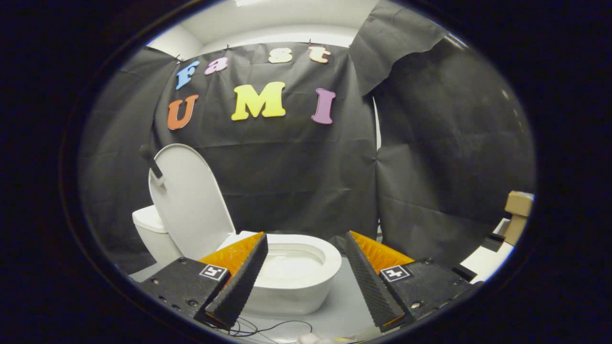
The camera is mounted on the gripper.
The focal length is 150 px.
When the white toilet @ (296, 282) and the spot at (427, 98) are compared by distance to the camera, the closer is the white toilet @ (296, 282).
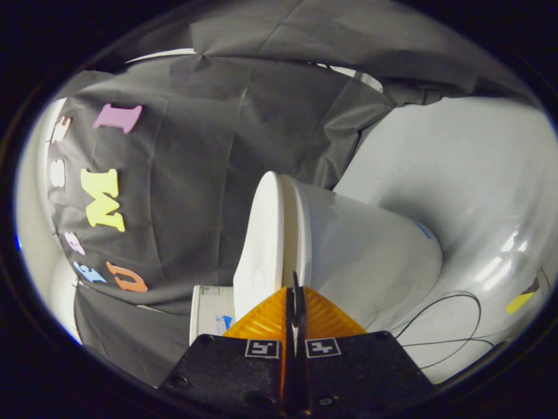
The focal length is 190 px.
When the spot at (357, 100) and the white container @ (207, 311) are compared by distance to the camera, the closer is the white container @ (207, 311).
